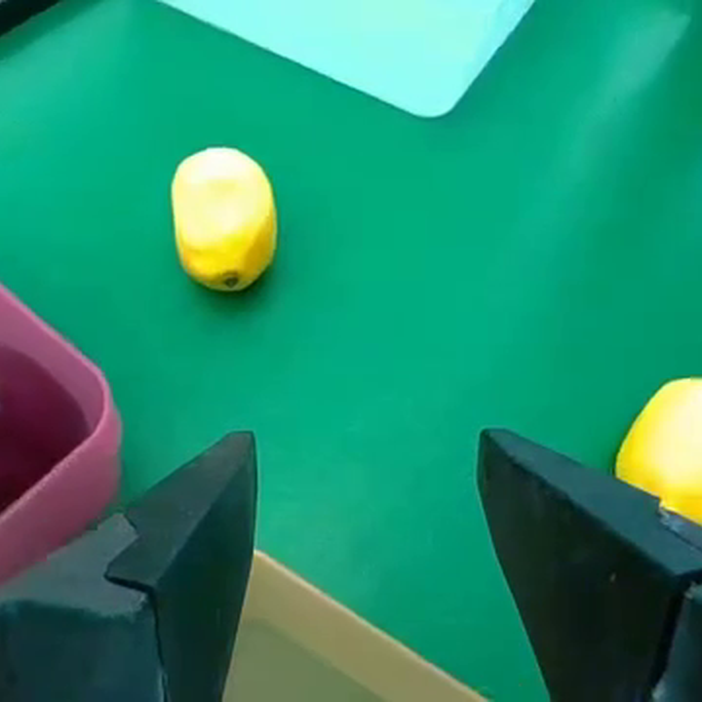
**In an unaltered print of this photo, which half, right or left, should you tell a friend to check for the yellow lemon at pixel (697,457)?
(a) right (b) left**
a

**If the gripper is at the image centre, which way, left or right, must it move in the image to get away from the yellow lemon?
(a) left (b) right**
a

